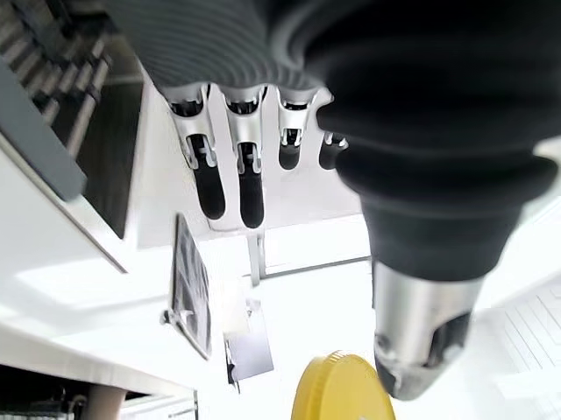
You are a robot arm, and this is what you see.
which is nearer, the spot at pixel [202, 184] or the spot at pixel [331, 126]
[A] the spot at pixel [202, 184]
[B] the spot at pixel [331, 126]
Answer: [B] the spot at pixel [331, 126]
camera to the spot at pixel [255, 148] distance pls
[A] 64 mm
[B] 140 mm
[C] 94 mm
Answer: [B] 140 mm
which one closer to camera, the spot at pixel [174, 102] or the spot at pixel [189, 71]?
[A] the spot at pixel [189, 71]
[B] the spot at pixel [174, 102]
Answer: [A] the spot at pixel [189, 71]
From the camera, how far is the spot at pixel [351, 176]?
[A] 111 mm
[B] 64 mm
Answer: [B] 64 mm
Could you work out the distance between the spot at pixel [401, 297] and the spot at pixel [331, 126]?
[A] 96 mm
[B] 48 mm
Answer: [B] 48 mm
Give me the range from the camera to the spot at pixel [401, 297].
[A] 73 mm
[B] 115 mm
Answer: [A] 73 mm
